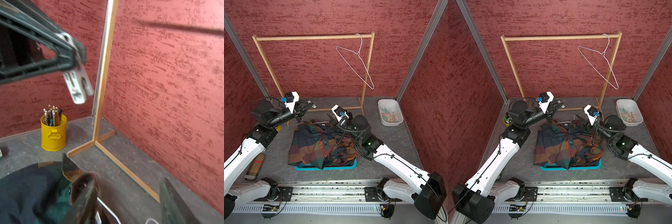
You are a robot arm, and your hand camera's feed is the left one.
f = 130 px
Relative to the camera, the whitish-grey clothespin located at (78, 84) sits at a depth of 0.124 m.
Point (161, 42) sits 0.521 m from the camera.
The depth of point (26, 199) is 0.252 m.
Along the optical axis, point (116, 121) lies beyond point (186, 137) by 0.314 m.
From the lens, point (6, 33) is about 0.119 m away.
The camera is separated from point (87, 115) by 0.926 m.
